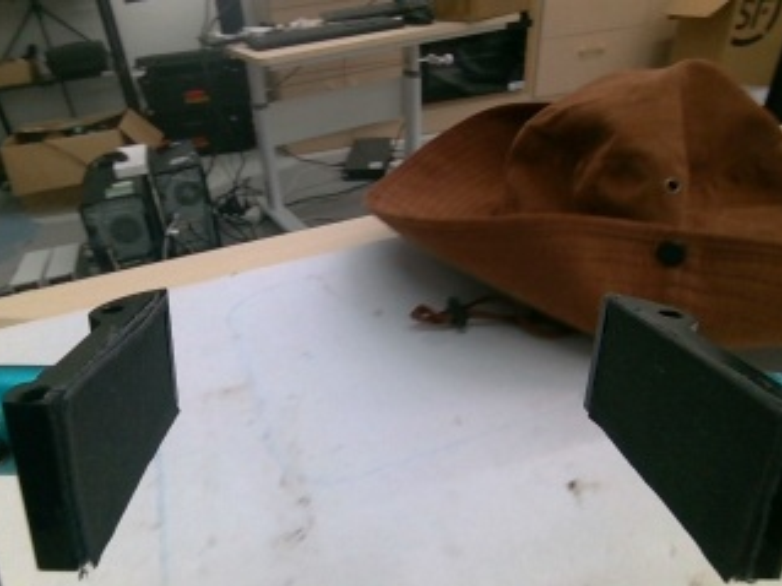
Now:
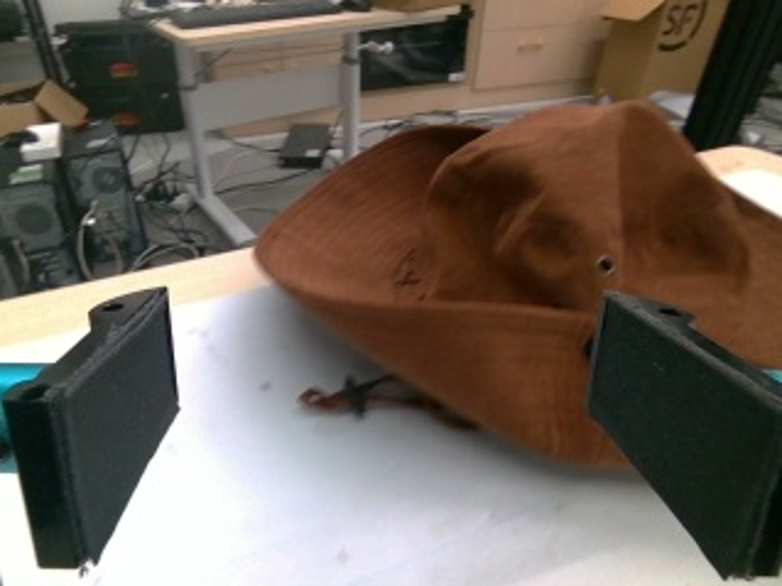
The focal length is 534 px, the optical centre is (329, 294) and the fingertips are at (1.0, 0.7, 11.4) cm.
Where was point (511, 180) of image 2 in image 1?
[586, 129]
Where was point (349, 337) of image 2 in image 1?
[455, 255]
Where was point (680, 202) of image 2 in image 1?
[741, 143]
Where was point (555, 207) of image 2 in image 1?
[626, 144]
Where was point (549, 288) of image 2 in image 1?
[624, 209]
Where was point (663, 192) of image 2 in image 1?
[725, 135]
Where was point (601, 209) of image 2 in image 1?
[668, 142]
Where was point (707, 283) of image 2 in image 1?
[770, 212]
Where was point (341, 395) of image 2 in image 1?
[447, 313]
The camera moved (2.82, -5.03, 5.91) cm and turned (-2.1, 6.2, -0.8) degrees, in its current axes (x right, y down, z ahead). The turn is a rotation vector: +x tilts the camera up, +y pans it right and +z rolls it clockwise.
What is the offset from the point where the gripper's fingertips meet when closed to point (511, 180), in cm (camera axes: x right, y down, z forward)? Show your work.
Match in image 1: (586, 129)
Lens distortion: small
With the camera's turn undone = (586, 129) rotated by (2.1, -6.2, 0.8) degrees = (523, 118)
Shift in y = 118 - 180 = -62 px
Pixels from centre = 118 - 294 = -176 px
Depth = (focal length * move down - pixels from centre * move ahead) / shift = (534 * (-5.03) - (-176) * 5.91) / (-62) = (-2686.02 - (-1040.16)) / (-62) = -1645.86 / (-62) = 26.5 cm
Right of the camera = (x - centre x) * depth / focal length = (511 - 329) * 26.5 / 534 = 9.0 cm
Down from the camera = (y - centre y) * depth / focal length = (180 - 294) * 26.5 / 534 = -5.7 cm
Offset = (right, down, depth) - fingertips = (9.0, -5.7, 26.5) - (1.0, 0.7, 11.4) = (8.0, -6.4, 15.1) cm
Between the fingers? no
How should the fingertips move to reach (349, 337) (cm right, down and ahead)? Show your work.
Match in image 1: (455, 255)
Lens distortion: small
With the camera's turn undone = (455, 255) rotated by (2.1, -6.2, 0.8) degrees = (396, 238)
Shift in y = 238 - 337 = -99 px
Pixels from centre = 238 - 294 = -56 px
Depth = (focal length * move down - pixels from centre * move ahead) / shift = (534 * (-5.03) - (-56) * 5.91) / (-99) = (-2686.02 - (-330.96)) / (-99) = -2355.06 / (-99) = 23.8 cm
Right of the camera = (x - centre x) * depth / focal length = (349 - 329) * 23.8 / 534 = 0.9 cm
Down from the camera = (y - centre y) * depth / focal length = (337 - 294) * 23.8 / 534 = 1.9 cm
Offset = (right, down, depth) - fingertips = (0.9, 1.9, 23.8) - (1.0, 0.7, 11.4) = (-0.1, 1.2, 12.4) cm
Between the fingers? no
